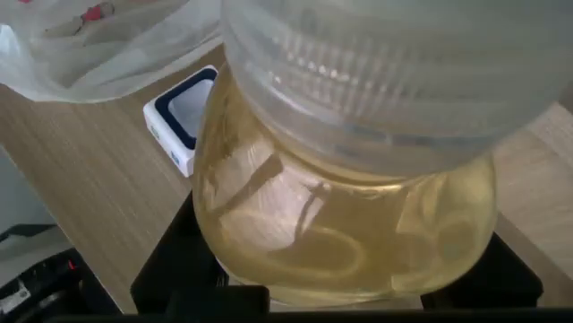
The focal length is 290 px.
How far back from the lens is point 525,178?
(a) 0.10 meters
(b) 0.05 meters
(c) 0.38 meters
(d) 0.20 meters
c
How far is point 52,137 from where the picture was taken?
(a) 0.20 meters
(b) 0.70 meters
(c) 0.37 meters
(d) 0.10 meters
c
does the camera sit more than 0.15 meters from point 69,156
(a) Yes
(b) No
a
Point 186,135 is how far from the camera?
(a) 0.35 meters
(b) 0.51 meters
(c) 0.73 meters
(d) 0.24 meters
a
